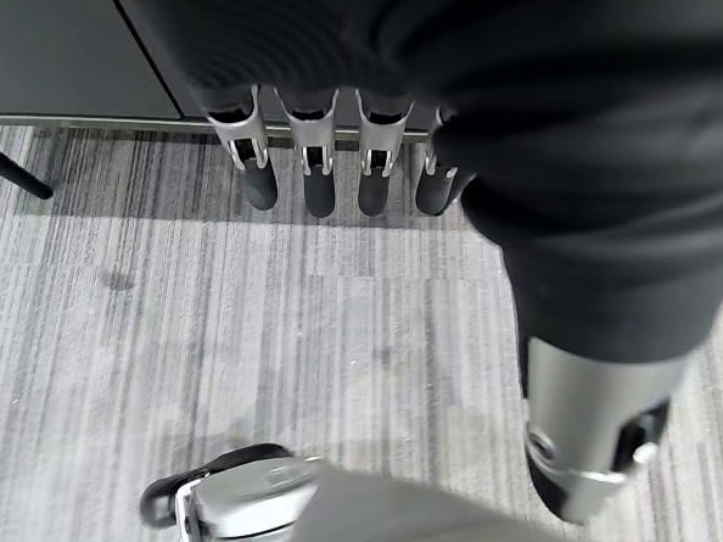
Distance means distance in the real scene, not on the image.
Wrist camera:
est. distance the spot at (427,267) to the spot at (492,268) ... 0.113 m
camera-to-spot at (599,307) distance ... 0.067 m
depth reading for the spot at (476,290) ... 0.643 m
